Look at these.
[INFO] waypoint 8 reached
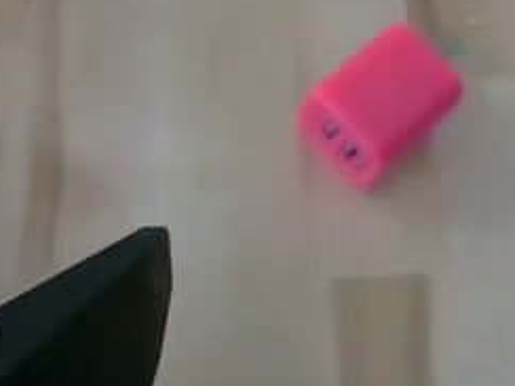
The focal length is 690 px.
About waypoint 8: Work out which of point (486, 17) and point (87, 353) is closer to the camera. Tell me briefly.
Point (87, 353) is nearer.
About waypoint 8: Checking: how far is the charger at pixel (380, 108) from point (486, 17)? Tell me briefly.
Just about 8.3 centimetres.
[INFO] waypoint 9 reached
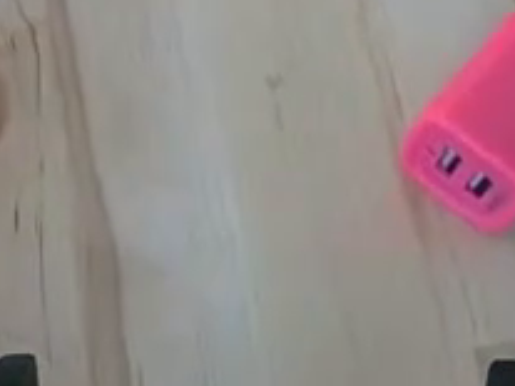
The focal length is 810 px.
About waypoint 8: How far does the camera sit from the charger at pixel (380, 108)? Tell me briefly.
Maybe 20.0 centimetres.
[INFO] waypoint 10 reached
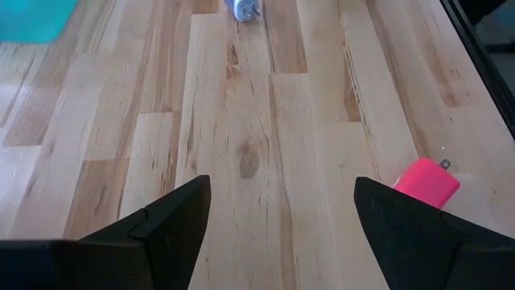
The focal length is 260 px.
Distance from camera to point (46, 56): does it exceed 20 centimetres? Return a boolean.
true
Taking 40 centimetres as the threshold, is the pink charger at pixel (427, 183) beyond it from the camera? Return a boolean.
false
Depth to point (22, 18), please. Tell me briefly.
Approximately 29.2 centimetres.
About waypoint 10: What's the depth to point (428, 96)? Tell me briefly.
26.4 centimetres, roughly.
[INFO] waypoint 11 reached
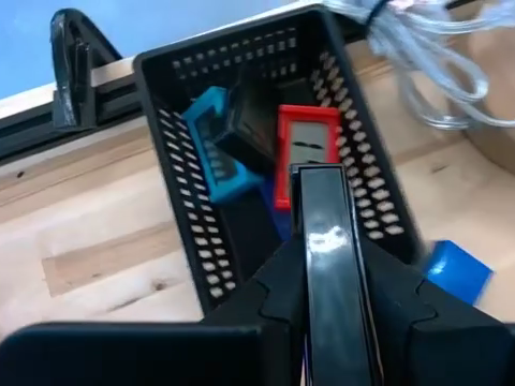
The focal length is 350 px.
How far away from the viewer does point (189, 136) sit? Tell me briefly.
Roughly 22.5 centimetres from the viewpoint.
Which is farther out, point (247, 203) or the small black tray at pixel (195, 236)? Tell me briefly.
Point (247, 203), by depth.
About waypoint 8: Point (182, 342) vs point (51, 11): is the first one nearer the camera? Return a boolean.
true
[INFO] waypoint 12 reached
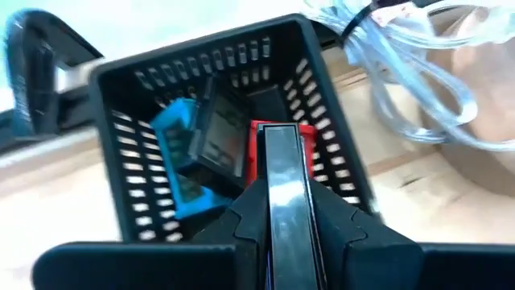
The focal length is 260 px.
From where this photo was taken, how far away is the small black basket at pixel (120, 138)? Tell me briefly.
Roughly 12.6 centimetres from the viewpoint.
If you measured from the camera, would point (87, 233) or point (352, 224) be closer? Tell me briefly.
Point (352, 224) is closer to the camera.
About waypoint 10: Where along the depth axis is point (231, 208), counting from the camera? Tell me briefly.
21.8 centimetres.
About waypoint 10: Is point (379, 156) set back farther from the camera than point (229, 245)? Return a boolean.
true
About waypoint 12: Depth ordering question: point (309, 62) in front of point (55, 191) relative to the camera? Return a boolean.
true
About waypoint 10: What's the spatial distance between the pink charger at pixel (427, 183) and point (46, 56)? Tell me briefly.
It's about 40.3 centimetres.
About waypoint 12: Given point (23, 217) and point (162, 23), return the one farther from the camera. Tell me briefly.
The more distant is point (162, 23).
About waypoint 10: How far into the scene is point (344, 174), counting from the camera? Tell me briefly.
Point (344, 174) sits about 23.0 centimetres away.
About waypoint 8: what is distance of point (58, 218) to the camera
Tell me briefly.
Approximately 21.6 centimetres.
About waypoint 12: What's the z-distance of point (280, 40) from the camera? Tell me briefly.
About 13.5 centimetres from the camera.
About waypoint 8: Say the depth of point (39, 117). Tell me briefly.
It's 22.6 centimetres away.
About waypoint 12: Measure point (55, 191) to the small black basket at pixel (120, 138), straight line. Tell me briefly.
That's roughly 7.9 centimetres.
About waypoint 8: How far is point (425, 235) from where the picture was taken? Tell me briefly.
I'd say 22.2 centimetres.
